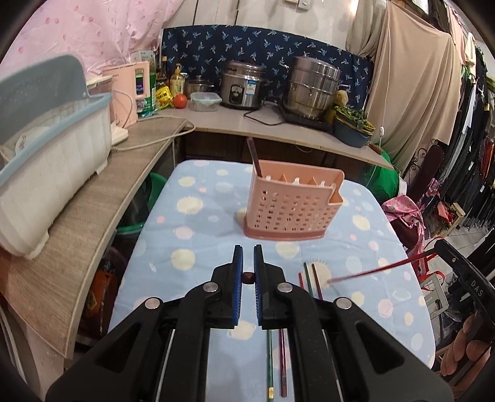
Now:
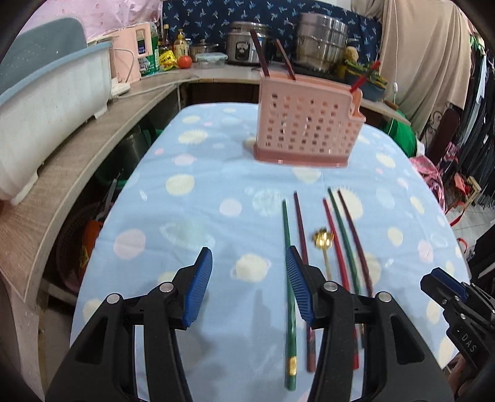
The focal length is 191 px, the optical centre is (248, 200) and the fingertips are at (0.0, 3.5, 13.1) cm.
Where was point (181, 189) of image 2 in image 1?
[184, 264]
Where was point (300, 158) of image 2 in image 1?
[284, 235]
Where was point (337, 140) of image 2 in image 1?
[316, 221]
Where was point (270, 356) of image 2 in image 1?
[255, 386]
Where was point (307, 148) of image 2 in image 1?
[290, 228]
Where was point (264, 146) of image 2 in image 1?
[253, 227]
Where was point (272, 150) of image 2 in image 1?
[260, 230]
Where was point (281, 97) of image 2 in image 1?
[270, 194]
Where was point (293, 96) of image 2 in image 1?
[280, 193]
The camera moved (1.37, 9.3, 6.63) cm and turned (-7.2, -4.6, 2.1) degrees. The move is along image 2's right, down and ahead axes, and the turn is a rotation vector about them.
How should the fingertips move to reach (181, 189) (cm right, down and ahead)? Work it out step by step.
Same point in image 1: (184, 264)
Lens distortion: too large to triangulate
Depth ≈ 26.8 cm
Right of the camera ≈ -9.8 cm
Down from the camera ≈ -1.7 cm
Offset = (right, down, depth) - fingertips = (-9.8, -1.7, 26.8) - (0.0, 3.5, 13.1) = (-9.8, -5.2, 13.7) cm
If I closed now, would that point be between the fingertips? no
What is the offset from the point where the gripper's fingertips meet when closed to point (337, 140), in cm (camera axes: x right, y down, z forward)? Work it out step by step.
Same point in image 1: (316, 221)
Lens distortion: too large to triangulate
Depth ≈ 28.8 cm
Right of the camera ≈ 15.1 cm
Down from the camera ≈ -10.2 cm
Offset = (right, down, depth) - fingertips = (15.1, -10.2, 28.8) - (0.0, 3.5, 13.1) = (15.1, -13.7, 15.7) cm
If I closed now, would that point be between the fingertips? no
